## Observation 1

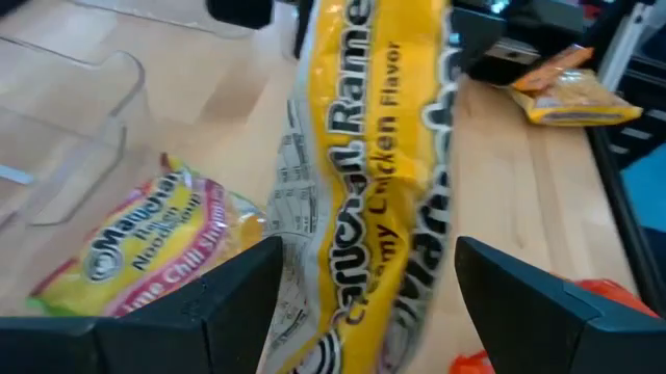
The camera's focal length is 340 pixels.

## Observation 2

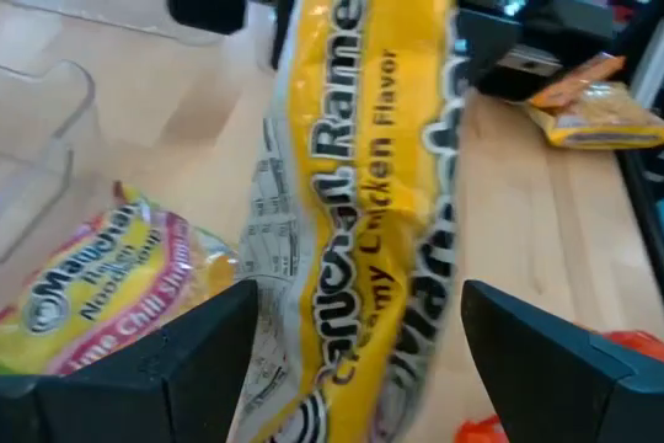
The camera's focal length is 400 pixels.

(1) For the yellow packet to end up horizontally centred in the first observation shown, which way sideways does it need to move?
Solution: Left.
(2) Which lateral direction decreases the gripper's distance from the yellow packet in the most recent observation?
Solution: Right.
